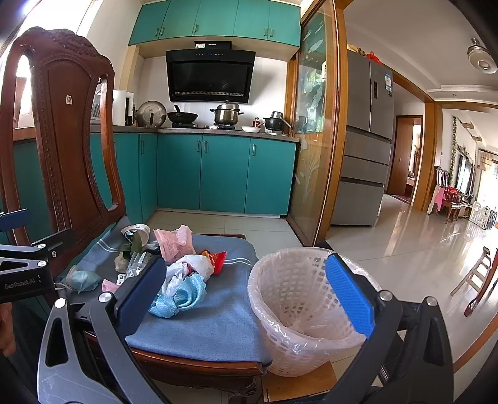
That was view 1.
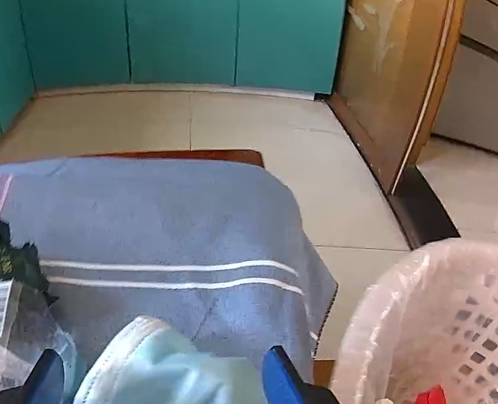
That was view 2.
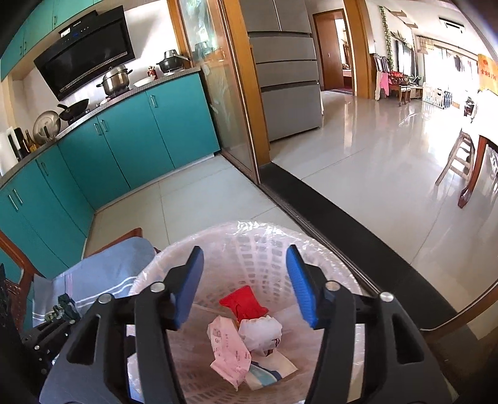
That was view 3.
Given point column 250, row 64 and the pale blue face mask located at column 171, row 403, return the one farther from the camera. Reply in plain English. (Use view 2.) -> Point column 250, row 64 sits farther back.
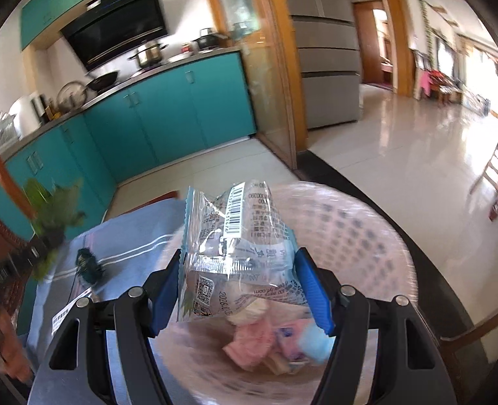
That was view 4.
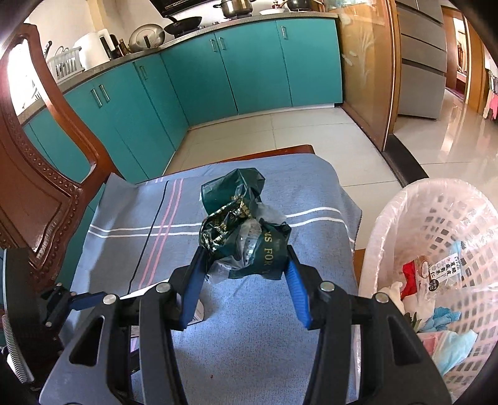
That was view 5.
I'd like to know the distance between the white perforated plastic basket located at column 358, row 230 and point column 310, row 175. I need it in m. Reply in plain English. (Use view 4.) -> The distance is about 0.9m.
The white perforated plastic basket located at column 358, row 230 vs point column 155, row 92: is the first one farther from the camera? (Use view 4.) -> no
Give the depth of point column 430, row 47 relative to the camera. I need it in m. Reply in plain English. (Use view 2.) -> It's 0.8m away.
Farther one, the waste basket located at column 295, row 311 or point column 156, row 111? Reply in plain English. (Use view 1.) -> It's point column 156, row 111.
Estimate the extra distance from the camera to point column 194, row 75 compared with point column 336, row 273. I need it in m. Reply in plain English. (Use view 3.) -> By about 1.0m.
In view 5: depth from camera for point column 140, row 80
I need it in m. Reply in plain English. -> Maybe 0.8m.
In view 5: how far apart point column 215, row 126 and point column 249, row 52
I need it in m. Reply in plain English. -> roughly 0.6m
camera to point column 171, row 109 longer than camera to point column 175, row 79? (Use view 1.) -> yes
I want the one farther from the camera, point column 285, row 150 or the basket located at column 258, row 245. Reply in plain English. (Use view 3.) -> Point column 285, row 150.
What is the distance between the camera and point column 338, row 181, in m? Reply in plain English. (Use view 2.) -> That's 1.1m.
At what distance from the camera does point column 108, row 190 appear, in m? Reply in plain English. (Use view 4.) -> I'd estimate 1.3m.
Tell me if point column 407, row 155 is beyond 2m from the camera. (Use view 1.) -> yes
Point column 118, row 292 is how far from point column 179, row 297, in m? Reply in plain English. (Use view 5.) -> Best guess: 0.2m.
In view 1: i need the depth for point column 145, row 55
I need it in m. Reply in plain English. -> Depth: 1.6m.
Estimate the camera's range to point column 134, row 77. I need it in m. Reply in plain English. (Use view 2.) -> Around 1.4m.
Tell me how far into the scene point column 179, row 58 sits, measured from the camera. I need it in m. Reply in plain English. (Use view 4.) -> 1.2m or so.
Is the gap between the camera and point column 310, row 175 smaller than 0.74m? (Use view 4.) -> no
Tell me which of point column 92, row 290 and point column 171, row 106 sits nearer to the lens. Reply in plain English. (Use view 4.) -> The closer one is point column 92, row 290.
